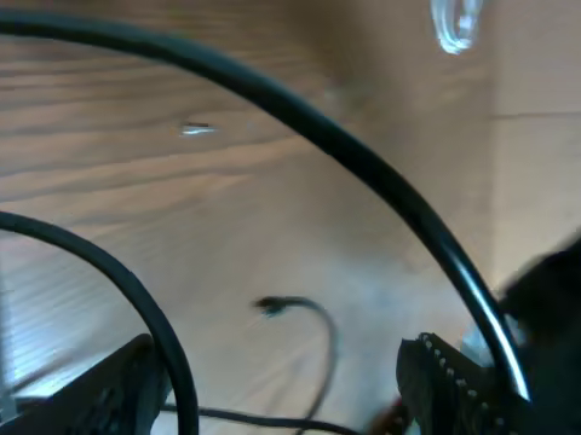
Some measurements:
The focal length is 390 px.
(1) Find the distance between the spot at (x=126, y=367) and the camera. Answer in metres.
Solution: 0.075
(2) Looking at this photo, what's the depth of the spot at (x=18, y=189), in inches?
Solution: 7.2
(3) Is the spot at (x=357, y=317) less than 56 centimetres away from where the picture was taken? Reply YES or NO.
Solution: YES.
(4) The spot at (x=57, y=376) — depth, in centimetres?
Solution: 20.4
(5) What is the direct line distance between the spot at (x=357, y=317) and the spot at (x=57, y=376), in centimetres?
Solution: 30.6
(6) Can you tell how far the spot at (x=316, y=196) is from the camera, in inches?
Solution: 14.0
